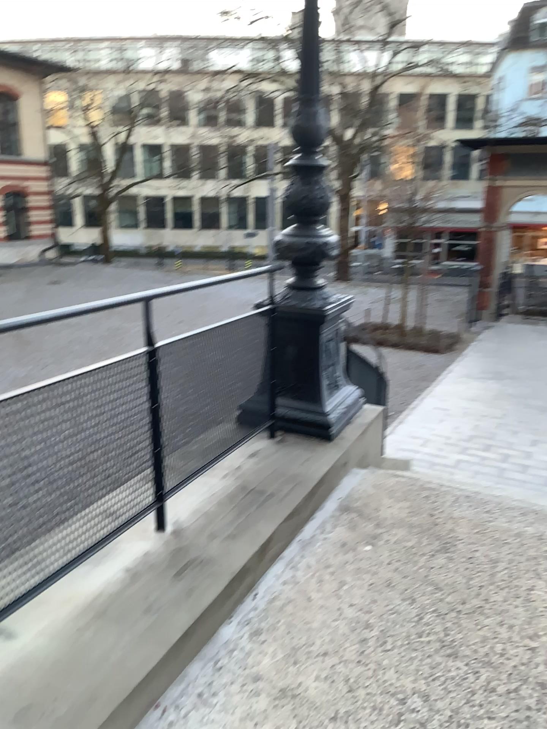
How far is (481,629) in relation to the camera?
220 cm

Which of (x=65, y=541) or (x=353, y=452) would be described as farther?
(x=353, y=452)

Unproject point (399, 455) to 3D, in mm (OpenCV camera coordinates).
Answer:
(854, 669, 4070)

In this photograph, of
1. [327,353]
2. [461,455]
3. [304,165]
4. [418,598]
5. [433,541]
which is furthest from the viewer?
[461,455]

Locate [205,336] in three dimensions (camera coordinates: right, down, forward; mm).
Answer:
(-309, -94, 2775)

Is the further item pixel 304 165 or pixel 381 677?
pixel 304 165

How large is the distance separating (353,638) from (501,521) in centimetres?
117

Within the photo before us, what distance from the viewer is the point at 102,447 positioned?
7.21 feet

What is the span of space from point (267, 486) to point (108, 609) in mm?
1048

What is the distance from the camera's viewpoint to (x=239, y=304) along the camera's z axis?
3037mm

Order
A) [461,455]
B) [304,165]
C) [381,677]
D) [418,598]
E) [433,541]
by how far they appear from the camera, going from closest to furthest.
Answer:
[381,677] < [418,598] < [433,541] < [304,165] < [461,455]

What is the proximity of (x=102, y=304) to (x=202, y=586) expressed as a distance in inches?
42.6

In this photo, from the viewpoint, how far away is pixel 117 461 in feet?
7.48

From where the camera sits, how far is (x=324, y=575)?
2.53 m

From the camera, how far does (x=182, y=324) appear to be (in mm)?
2627

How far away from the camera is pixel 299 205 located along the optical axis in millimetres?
3398

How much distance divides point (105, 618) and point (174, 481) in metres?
0.73

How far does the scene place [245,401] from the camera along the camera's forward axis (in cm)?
321

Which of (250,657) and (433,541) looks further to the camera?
(433,541)

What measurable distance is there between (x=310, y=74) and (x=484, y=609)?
109 inches

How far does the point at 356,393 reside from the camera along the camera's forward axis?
404 centimetres

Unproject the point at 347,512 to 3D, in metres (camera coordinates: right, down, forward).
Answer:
(0.38, 0.79, 3.05)

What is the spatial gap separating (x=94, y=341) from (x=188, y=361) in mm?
593
